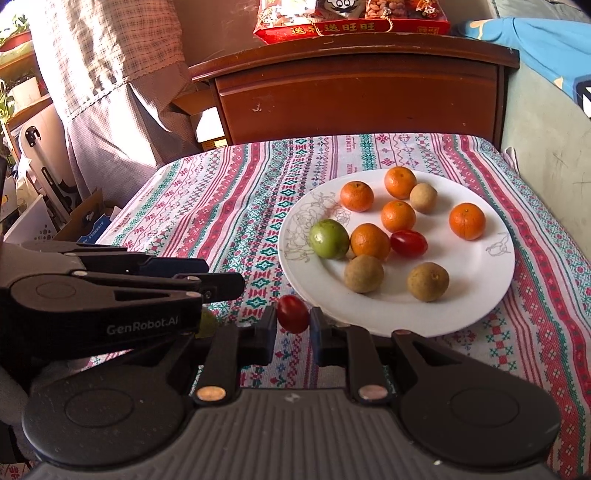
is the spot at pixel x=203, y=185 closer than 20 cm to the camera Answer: no
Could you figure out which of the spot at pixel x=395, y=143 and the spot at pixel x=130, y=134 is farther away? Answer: The spot at pixel x=130, y=134 is further away.
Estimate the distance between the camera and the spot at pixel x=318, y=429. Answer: Around 4.5 cm.
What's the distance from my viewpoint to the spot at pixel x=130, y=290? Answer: It's about 9.8 cm away.
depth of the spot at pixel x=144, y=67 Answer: That's 44.4 cm.
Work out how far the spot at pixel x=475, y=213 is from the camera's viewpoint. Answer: Close to 18.7 cm.
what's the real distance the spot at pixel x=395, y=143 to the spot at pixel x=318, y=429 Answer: About 38.5 cm.
